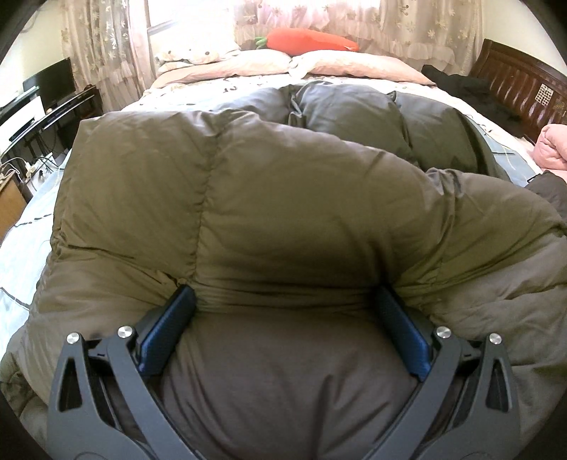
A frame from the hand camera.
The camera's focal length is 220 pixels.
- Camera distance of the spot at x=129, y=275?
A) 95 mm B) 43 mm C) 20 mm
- A
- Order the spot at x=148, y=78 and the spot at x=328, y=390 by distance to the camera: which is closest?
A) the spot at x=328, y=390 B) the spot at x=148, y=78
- A
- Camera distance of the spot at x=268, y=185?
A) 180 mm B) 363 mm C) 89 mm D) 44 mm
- C
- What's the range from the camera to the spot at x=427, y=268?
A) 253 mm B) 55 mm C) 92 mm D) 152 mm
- C
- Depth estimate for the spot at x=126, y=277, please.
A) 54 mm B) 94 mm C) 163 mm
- B
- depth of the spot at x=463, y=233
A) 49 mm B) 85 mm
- B
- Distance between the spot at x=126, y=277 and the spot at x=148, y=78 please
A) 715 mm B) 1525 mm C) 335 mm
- B
